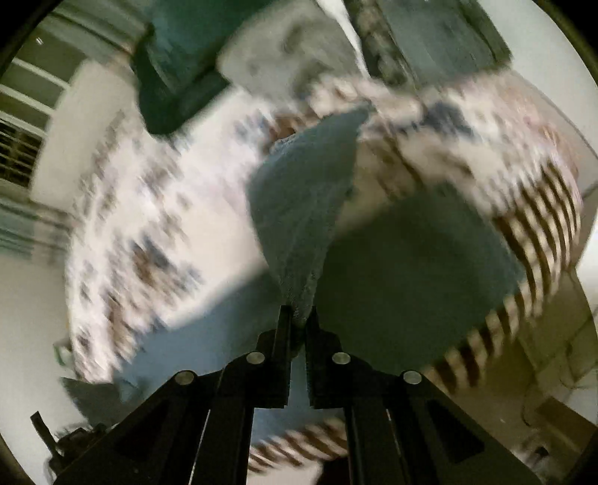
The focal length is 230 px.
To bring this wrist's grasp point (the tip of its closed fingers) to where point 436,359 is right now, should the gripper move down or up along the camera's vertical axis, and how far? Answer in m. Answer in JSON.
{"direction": "down", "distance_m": 0.078}

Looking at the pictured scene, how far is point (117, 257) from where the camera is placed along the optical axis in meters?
0.494

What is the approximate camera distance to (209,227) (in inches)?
13.32

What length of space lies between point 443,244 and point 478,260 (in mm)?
47

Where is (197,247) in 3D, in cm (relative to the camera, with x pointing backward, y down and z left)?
(-34.1, -0.6, 15.7)

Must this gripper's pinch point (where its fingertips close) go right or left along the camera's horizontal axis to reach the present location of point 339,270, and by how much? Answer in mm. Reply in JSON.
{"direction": "right", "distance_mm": 45}

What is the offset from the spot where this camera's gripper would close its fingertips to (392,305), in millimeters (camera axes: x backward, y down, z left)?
(-96, 20, -98)

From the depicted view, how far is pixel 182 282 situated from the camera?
1.124 ft

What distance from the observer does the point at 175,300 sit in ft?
1.131

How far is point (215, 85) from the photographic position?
1.335 ft

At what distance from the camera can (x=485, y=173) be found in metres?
0.194

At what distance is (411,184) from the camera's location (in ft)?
0.773

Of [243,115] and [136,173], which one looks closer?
[243,115]

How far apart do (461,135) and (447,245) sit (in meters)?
0.151

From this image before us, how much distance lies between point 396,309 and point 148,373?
1.521ft

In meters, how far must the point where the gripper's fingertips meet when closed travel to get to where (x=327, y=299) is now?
0.129

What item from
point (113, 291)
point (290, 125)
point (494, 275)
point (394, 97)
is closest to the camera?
point (494, 275)

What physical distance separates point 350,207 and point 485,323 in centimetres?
20.8

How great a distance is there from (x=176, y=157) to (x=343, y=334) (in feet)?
1.617

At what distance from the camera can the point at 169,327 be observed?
34.0cm

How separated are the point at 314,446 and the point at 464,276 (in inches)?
10.96

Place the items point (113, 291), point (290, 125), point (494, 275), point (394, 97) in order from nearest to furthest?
point (494, 275) → point (394, 97) → point (290, 125) → point (113, 291)

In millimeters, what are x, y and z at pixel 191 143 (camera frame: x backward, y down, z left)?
(-431, -238, 233)

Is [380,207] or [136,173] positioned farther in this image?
[136,173]

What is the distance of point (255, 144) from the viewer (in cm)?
33.9

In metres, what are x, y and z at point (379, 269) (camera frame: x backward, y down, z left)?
(-0.236, 0.020, -0.088)

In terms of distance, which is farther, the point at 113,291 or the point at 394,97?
the point at 113,291
